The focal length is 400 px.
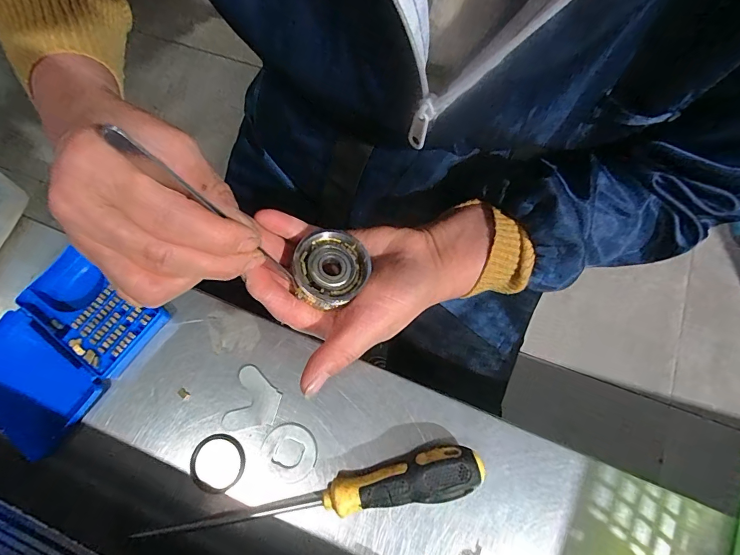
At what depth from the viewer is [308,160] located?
0.395m

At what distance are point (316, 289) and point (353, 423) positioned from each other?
0.126 metres

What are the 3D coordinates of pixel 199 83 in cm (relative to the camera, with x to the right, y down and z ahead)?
(-51.4, -58.0, 117.0)

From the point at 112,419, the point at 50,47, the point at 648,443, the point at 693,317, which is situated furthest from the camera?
the point at 693,317

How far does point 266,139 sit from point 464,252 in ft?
0.939

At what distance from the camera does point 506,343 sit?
0.482 m

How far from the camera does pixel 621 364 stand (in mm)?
1058

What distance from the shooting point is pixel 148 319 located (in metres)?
0.302

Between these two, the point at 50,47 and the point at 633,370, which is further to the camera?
the point at 633,370

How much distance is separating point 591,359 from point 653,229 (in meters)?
0.885

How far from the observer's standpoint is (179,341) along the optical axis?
1.042ft

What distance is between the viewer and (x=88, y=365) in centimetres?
28.8

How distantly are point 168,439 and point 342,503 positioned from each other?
143 mm

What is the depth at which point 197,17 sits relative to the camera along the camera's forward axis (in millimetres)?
1170

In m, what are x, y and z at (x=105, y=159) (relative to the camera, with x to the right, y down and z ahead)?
(-0.107, -0.047, 0.153)

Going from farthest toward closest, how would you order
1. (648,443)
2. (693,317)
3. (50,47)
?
(693,317) → (648,443) → (50,47)

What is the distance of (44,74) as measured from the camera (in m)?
0.207

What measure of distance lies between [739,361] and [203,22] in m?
1.710

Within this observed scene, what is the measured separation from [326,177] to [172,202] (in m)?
0.237

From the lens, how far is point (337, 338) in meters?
0.228

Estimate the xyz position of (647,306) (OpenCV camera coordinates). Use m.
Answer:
(0.712, 0.077, 1.099)

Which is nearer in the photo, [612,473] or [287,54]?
[287,54]

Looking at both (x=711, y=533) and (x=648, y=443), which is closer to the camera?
(x=711, y=533)
